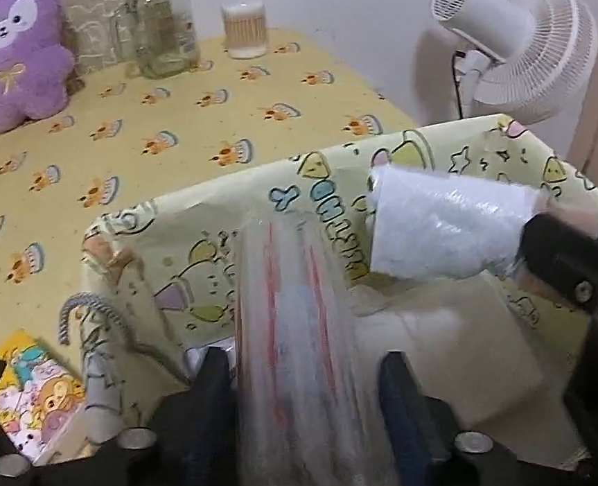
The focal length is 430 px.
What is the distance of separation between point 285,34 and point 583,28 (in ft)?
1.532

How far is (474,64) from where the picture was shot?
2.049 feet

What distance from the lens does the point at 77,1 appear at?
0.477 metres

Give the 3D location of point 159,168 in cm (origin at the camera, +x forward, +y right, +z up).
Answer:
(34.7, -11.9, 6.3)

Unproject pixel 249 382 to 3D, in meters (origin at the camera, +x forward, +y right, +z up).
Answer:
(0.110, -0.013, -0.037)

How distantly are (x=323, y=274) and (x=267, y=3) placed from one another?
1.983 feet

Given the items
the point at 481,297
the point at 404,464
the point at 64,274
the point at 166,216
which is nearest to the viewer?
the point at 404,464

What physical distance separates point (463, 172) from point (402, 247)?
0.257 feet

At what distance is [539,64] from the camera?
0.549 m

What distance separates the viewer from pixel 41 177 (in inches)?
14.21

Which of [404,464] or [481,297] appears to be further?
[481,297]

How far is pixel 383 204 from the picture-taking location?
0.461ft

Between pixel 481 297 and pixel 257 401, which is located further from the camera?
pixel 481 297

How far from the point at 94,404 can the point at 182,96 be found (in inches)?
16.37

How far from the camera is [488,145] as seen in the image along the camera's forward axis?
0.191 metres

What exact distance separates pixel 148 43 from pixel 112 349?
0.470 metres

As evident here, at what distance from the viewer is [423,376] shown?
0.544ft

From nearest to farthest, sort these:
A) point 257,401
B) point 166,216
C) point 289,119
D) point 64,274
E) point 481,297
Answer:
point 257,401 → point 166,216 → point 481,297 → point 64,274 → point 289,119

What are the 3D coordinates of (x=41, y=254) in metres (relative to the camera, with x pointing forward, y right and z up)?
(0.284, -0.196, -0.008)

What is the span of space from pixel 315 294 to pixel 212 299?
71mm

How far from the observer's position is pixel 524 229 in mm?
122

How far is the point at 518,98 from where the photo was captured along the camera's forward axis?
59.1 cm

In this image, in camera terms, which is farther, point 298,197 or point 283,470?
point 298,197
